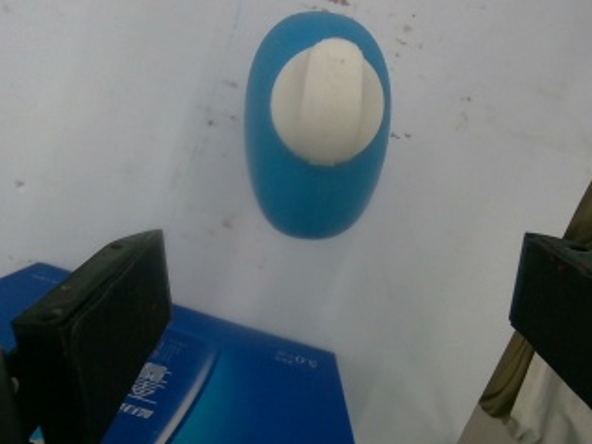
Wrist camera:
Question: the depth at the bottle at [319, 139], in cm? A rough figure will do. Say it as you would aloud.
Answer: twelve centimetres

Question: How far does the spot at pixel [567, 309] lie from the point of view of this shot, in cm? A rough figure will do. Say it as you would aloud.
Answer: eight centimetres

Question: Who's farther from the camera here, the spot at pixel [459, 411] or the spot at pixel [574, 39]?
Answer: the spot at pixel [459, 411]

Question: how about the spot at pixel [352, 328], is it farther than 61 centimetres from the camera
(Y/N)
Answer: N

Question: Pick the nearer of the spot at pixel [295, 158] and the spot at pixel [98, 289].
Answer: the spot at pixel [98, 289]

Question: Give me the range from the camera to the spot at pixel [515, 402]. In cm, please. A rough figure will do. Say it as you would aloud.
Answer: forty-five centimetres

Question: So how far is the spot at pixel [574, 39] from the bottle at [319, 139], in cm? A rough figure will do. Say it as you would aloud.
Answer: thirty centimetres

Question: How long would a straight line from the spot at pixel [459, 411] to the spot at pixel [352, 328] be, in cm? A rough figure will do. Say it as you would aloud.
Answer: thirteen centimetres

